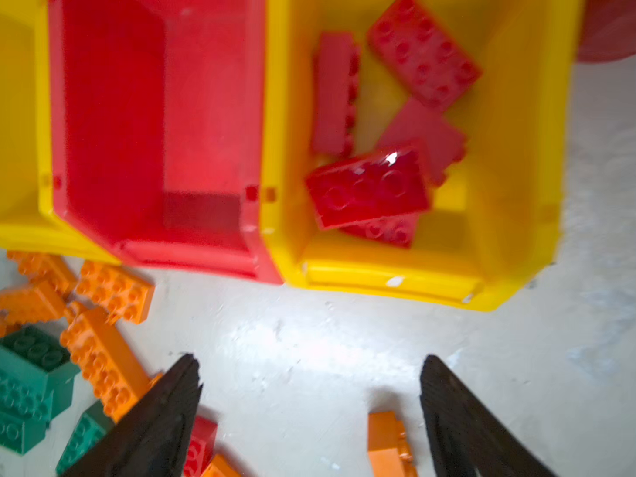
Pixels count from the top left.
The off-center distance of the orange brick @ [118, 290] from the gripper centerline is 15.6 cm left.
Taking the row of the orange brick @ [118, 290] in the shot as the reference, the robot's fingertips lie below it.
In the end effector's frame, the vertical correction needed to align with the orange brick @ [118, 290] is 7.6 cm down.
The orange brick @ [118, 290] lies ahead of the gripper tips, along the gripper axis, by 13.0 cm.
